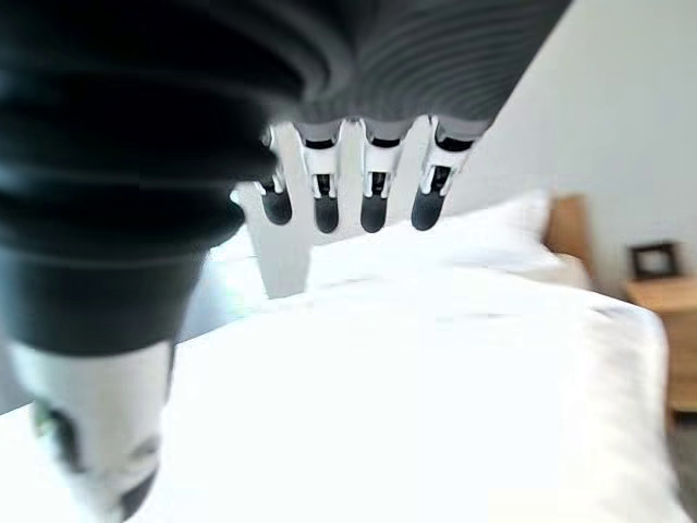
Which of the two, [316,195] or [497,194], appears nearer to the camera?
[316,195]

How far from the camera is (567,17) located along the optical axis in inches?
35.04

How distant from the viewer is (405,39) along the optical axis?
63mm

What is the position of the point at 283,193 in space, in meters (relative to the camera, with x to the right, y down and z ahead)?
(-0.025, -0.043, 0.176)

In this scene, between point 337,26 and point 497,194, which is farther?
point 497,194

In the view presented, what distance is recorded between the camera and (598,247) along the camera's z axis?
970mm

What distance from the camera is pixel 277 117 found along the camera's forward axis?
0.209 feet

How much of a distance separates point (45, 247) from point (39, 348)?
21 millimetres

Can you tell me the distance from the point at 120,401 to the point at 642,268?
1239 mm

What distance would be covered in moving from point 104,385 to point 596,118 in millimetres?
1212

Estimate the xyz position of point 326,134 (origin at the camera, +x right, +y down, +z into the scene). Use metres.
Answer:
(-0.002, -0.056, 0.135)

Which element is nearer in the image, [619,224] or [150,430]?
[150,430]

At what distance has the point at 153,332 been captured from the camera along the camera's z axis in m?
0.067

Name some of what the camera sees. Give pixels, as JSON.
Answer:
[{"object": "wooden nightstand", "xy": [665, 315]}, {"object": "wooden headboard", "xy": [566, 222]}]

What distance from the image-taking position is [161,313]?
0.217 ft

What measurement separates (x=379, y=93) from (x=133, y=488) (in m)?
0.105

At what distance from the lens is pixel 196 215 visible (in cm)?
6.2

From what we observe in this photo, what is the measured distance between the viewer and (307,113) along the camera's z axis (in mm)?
84
